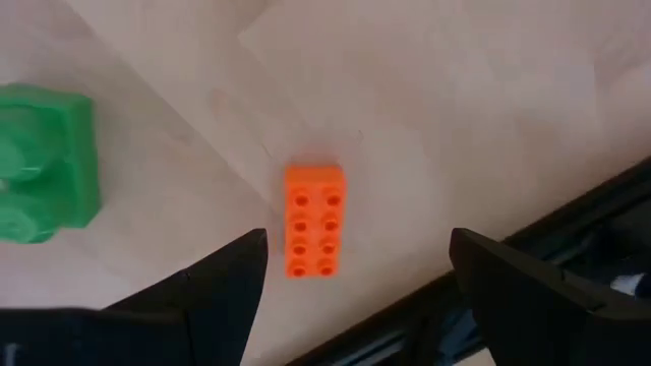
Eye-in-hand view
Cropping away the lower part of the picture bit by bit, which of the orange block @ (314, 221) or the green block @ (43, 163) is the last to remain?
The green block
Between the green block @ (43, 163) and the image centre, which has the larger pixel x-coordinate, the object or the centre?
The centre
Using pixel coordinates with the origin at the top-left corner, does the orange block @ (314, 221) have a larger x value than the green block @ (43, 163)?
Yes
